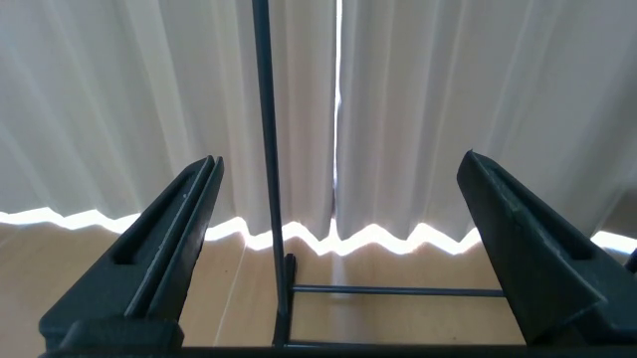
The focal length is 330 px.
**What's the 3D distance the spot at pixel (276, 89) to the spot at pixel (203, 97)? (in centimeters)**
~19.7 cm

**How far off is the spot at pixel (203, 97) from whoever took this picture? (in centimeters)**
Roughly 84.8 cm.

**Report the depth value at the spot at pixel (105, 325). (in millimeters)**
Maybe 95 mm.

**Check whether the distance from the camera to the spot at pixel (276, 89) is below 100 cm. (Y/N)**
Y

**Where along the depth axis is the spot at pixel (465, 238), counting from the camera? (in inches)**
Maybe 40.2 in.

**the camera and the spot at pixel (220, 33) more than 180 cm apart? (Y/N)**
N

